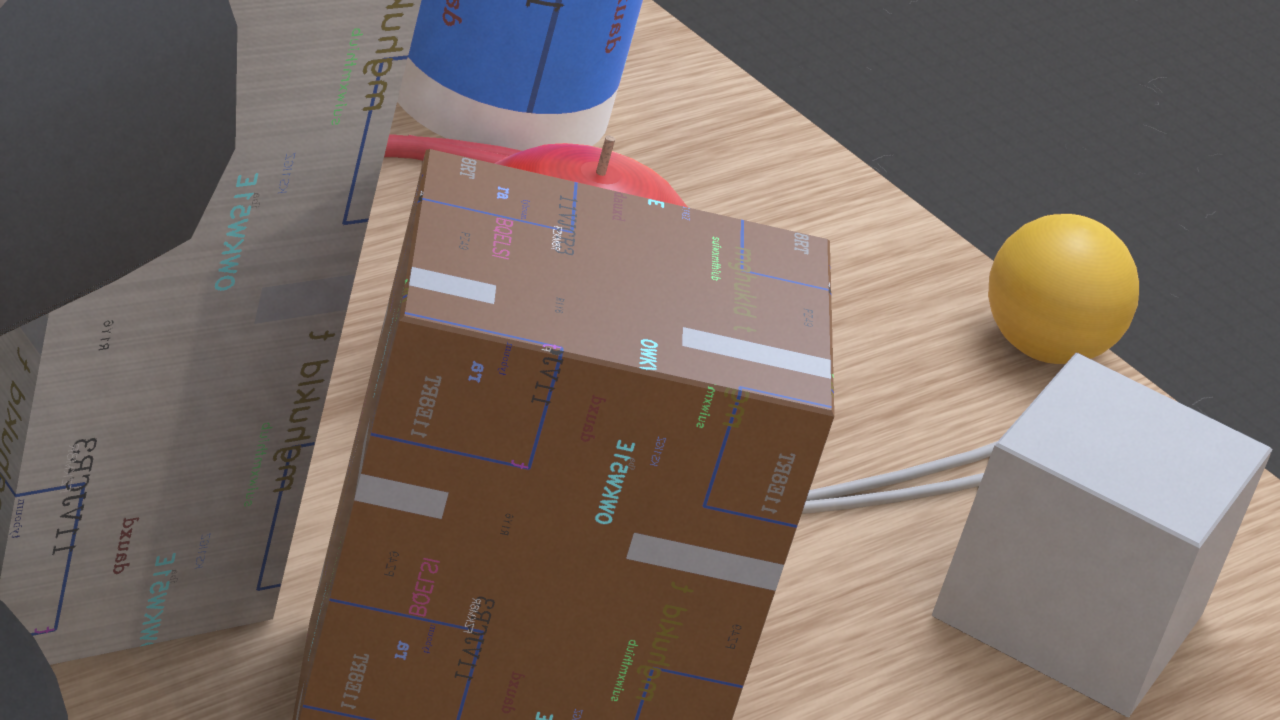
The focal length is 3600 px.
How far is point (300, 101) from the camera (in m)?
0.723
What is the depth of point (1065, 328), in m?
0.962
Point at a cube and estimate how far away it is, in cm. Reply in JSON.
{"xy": [1100, 532], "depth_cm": 84.4}
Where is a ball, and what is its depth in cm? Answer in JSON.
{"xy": [1063, 288], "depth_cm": 95.9}
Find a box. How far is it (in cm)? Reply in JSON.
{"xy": [571, 458], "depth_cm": 70.9}
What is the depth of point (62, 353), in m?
0.729
